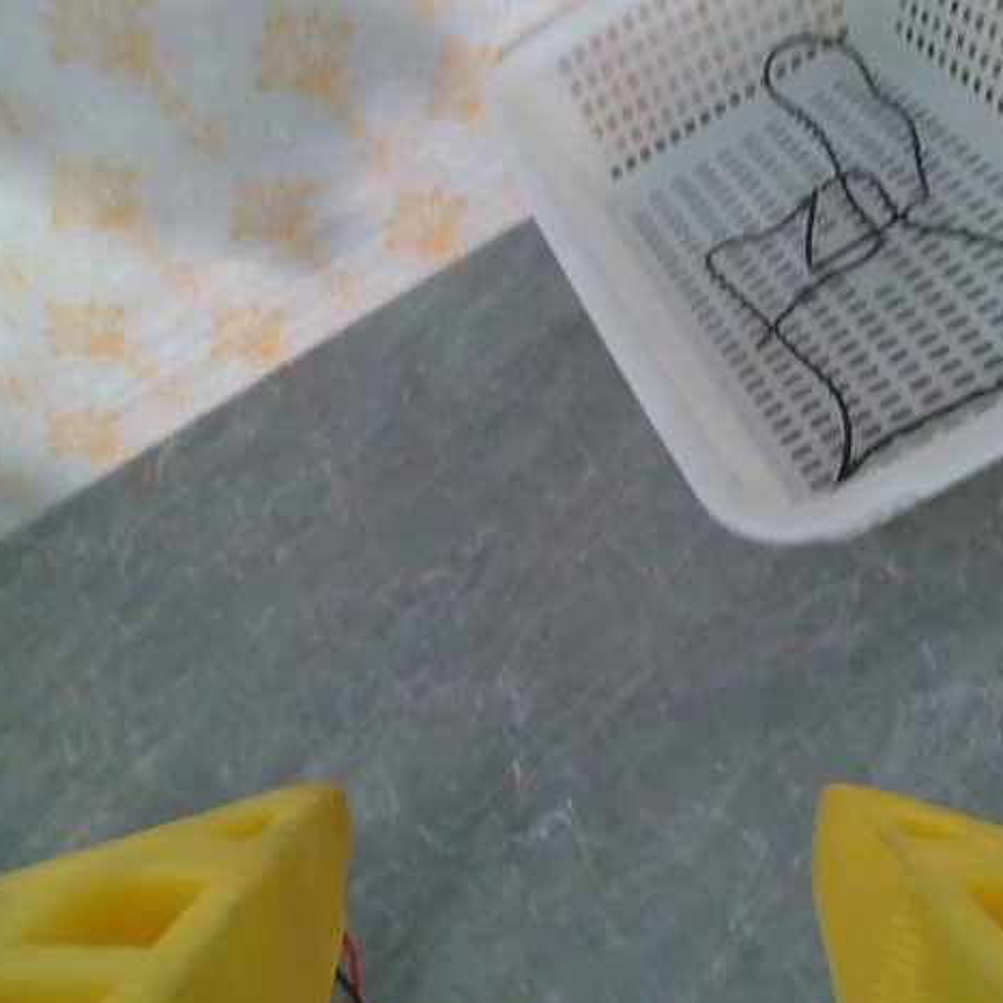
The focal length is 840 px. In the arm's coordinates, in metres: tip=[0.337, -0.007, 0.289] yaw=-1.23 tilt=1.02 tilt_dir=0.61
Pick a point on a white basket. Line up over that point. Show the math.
White basket: at (840, 327)
Where the gripper would land: (872, 929)
Error right in the picture: about 0.030 m, ignoring height (the point only appears left of the landing spot because of the viewpoint)
Error up in the picture: about 0.271 m
Picture right, in the arm's axes = (cos(yaw), sin(yaw)) = (cos(-1.23), sin(-1.23)) = (0.334, -0.942)
Picture up, in the arm's axes = (-sin(yaw), cos(yaw)) = (0.942, 0.334)
Move = error right * picture right + error up * picture up = 0.030 * (0.334, -0.942) + 0.271 * (0.942, 0.334) = (0.265, 0.062) m
Target = tip + move = (0.337, -0.007) + (0.265, 0.062) = (0.602, 0.055) m
Length of the move = sqrt(0.265^2 + 0.062^2) = 0.272 m
Lined up to begin with (within 0.02 m)? 0.272 >= 0.02, so no
